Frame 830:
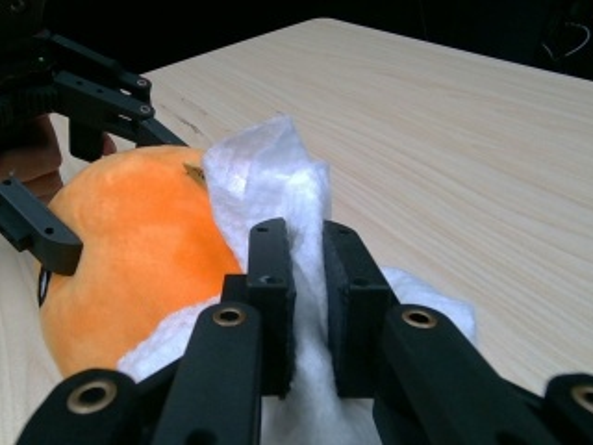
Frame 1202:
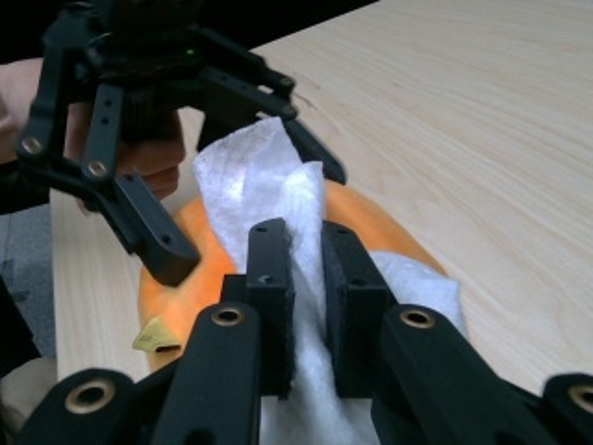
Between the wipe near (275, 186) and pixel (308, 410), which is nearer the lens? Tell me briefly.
Pixel (308, 410), I think.
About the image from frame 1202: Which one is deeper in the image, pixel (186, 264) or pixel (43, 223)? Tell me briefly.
Pixel (43, 223), I'd say.
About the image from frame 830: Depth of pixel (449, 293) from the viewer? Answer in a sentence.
That's 23.2 centimeters.
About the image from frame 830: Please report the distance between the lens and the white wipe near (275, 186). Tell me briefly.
Roughly 12.1 centimeters from the viewpoint.
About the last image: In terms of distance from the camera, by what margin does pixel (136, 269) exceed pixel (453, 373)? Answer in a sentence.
I'd say 21.6 centimeters.
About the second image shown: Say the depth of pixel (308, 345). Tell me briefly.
Estimated at 8.3 centimeters.
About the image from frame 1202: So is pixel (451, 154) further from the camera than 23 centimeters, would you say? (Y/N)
Y.
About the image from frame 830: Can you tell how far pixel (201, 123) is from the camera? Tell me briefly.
Somewhere near 40.9 centimeters.
